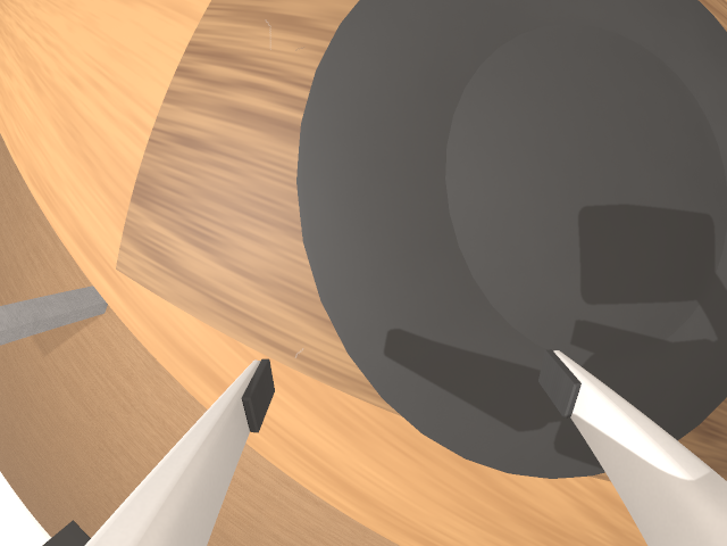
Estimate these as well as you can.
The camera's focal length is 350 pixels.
Forward distance along the gripper's pointing direction, fingertips to the plate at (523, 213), in centimeters?
Answer: about 5.5cm
How far is the spot at (385, 449) from where the fingertips are, in centimeters?
Answer: about 9.0cm
to get to the spot at (226, 74), which way does the gripper go and how far on each axis
Report lengths in centimeters.
Answer: 8.1cm to the left, 10.2cm up and 9.0cm forward
Tell me whether the plate is left or right of the end effector.
Answer: right
wrist view, how much up or down to line the jaws with the plate, in centimeters?
Answer: 3.6cm up
fingertips to the spot at (653, 341), forward component along the tool axis only, in centimeters?
Answer: about 3.5cm
The gripper must shift which way to line up with the spot at (653, 341), left or right?
Answer: right
